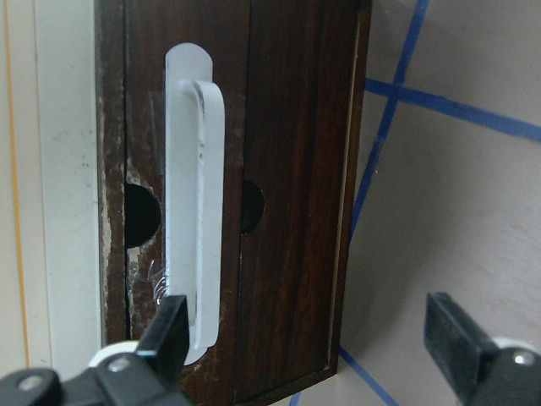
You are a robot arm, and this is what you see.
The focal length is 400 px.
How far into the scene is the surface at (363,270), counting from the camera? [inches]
about 13.5 inches
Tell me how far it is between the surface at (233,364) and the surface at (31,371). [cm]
about 22.1 centimeters
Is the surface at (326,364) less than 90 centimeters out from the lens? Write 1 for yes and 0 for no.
1
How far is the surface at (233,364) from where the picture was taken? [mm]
about 296 millimeters
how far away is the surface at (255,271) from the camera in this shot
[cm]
about 29.3 centimeters
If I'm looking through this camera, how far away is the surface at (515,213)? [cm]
about 24.1 centimeters
